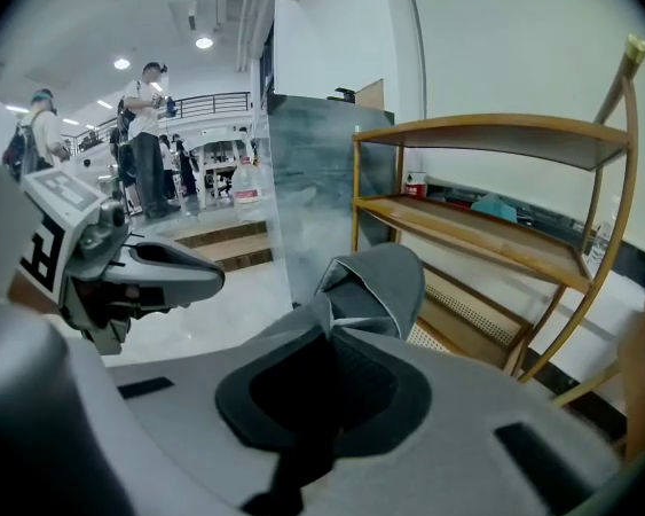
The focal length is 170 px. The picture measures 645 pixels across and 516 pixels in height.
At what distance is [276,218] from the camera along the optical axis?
1.870ft

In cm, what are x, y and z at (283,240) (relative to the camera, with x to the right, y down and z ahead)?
(-13.5, -6.1, 58.4)

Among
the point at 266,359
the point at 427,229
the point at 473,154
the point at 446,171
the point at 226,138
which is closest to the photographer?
the point at 266,359

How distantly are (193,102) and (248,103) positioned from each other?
200.7 centimetres

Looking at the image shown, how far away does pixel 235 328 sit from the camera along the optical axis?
67.1cm

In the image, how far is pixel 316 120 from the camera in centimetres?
44.6

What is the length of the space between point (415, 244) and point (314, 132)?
2.048 feet

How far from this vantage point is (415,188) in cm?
65.6

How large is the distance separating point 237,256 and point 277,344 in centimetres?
110.3

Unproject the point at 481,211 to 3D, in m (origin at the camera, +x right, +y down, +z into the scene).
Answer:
(0.531, -0.142, 0.430)

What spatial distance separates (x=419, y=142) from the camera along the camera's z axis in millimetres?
433

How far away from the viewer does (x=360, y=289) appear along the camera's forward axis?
158mm

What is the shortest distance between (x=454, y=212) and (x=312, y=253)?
53.6cm

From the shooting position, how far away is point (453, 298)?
1.943ft

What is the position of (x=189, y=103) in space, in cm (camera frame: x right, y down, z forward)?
(-439.5, -482.8, 341.4)

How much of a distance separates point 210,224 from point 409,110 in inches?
64.79

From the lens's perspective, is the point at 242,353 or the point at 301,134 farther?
the point at 301,134

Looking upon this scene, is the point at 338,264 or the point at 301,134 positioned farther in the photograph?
the point at 301,134

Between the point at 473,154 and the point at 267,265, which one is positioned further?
the point at 267,265

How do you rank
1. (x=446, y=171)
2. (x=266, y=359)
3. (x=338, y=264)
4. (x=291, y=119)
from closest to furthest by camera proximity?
(x=266, y=359) → (x=338, y=264) → (x=291, y=119) → (x=446, y=171)

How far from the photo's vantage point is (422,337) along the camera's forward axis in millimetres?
436

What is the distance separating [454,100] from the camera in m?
0.425
